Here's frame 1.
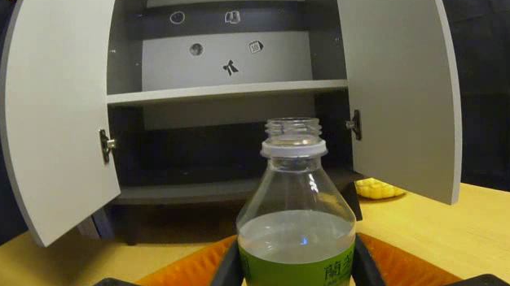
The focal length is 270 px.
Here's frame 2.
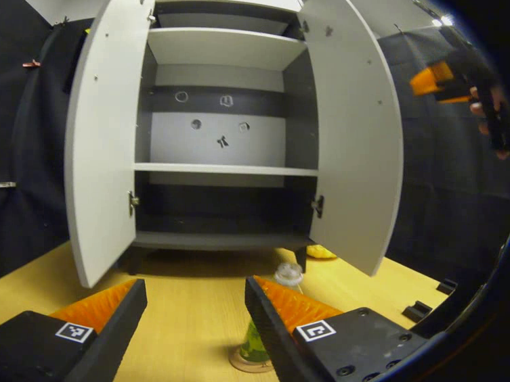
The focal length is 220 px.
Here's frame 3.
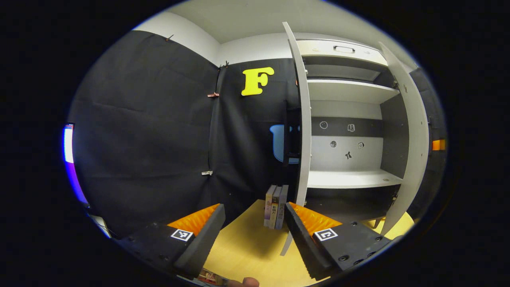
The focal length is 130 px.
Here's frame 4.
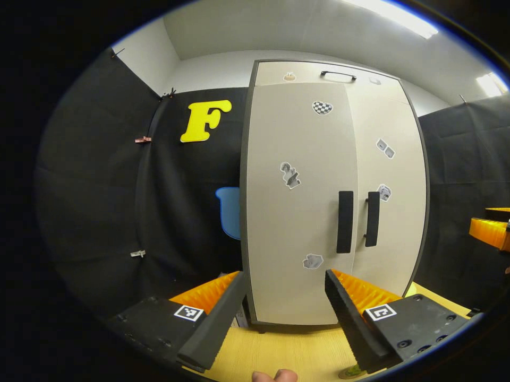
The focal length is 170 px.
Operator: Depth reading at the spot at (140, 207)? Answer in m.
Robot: roughly 0.81 m
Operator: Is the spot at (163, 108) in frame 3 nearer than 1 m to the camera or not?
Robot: yes
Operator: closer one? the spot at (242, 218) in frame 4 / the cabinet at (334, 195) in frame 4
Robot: the cabinet at (334, 195) in frame 4
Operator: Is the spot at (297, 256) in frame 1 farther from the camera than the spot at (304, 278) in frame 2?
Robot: no
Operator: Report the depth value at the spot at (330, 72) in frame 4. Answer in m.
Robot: roughly 0.39 m
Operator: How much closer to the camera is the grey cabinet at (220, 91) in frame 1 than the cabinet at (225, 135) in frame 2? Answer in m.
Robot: 0.32 m
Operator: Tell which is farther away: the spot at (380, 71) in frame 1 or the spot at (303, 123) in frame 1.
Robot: the spot at (380, 71) in frame 1
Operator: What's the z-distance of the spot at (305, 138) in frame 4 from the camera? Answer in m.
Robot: roughly 0.36 m
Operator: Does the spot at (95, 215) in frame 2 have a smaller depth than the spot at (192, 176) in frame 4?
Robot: yes
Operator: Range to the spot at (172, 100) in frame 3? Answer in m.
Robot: roughly 0.63 m
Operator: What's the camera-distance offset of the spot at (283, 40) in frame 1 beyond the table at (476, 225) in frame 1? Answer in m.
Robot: roughly 0.36 m
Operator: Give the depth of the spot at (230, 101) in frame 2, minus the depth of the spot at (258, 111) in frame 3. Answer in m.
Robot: -0.22 m
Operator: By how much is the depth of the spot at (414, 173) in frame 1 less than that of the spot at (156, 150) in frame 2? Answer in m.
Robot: 0.39 m
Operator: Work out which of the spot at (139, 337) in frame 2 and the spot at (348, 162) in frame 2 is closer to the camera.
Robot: the spot at (139, 337) in frame 2
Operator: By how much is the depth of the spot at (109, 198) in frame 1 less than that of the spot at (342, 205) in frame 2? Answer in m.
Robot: 0.06 m
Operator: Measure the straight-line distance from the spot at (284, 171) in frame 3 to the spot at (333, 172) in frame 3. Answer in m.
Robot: roughly 0.41 m
